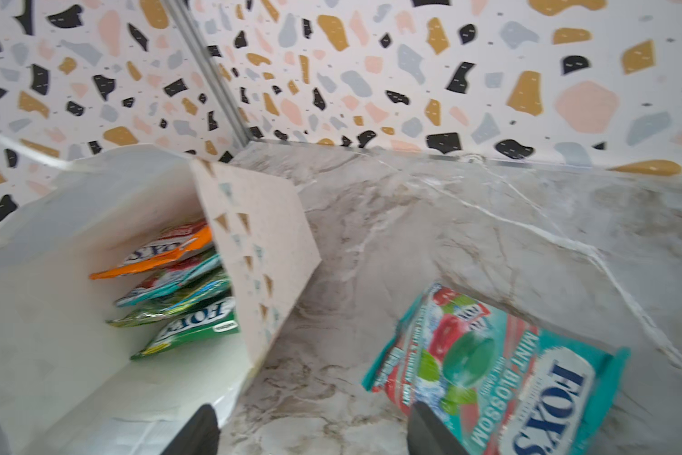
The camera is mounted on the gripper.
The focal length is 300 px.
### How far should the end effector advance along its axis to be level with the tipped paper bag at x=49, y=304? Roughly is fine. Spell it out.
Fifteen centimetres

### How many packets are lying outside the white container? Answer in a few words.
Just one packet.

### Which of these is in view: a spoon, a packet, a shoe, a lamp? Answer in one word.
Packet

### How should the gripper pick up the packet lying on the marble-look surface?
Grip it gently by an edge so the wrapper doesn't tear.

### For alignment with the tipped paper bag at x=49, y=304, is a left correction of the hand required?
Yes

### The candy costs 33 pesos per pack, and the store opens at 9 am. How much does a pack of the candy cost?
A pack of the candy costs 33 pesos.

